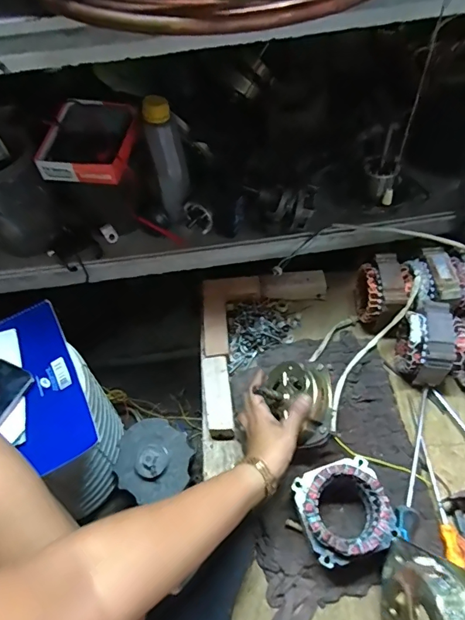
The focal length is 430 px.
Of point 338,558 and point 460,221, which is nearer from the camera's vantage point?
point 338,558

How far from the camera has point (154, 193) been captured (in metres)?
0.771

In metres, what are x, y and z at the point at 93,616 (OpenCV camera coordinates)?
(-0.098, 0.217, 0.304)

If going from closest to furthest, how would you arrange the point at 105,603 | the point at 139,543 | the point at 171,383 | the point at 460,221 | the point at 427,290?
the point at 105,603
the point at 139,543
the point at 427,290
the point at 460,221
the point at 171,383

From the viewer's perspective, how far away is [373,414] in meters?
0.647

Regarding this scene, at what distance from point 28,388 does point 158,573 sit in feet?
1.446

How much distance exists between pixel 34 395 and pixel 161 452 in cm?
27.9

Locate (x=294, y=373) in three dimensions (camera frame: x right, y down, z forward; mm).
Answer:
(88, 90, 606)

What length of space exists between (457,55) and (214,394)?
0.708 meters

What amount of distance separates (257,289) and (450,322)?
1.037 feet

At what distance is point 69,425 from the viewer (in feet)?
2.152

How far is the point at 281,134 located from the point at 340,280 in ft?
0.951

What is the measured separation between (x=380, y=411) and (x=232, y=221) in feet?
1.315

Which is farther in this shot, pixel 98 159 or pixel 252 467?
pixel 98 159

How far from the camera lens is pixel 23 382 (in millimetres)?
700

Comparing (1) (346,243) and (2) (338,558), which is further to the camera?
(1) (346,243)

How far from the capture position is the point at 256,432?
0.537 metres

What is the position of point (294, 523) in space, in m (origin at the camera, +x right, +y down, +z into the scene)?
(0.083, 0.283, 0.569)

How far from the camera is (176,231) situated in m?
0.801

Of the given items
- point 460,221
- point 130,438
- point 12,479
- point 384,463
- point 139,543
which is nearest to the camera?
point 139,543

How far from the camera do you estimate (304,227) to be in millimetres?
769

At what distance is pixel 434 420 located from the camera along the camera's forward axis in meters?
0.662

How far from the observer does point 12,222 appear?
70.7 cm
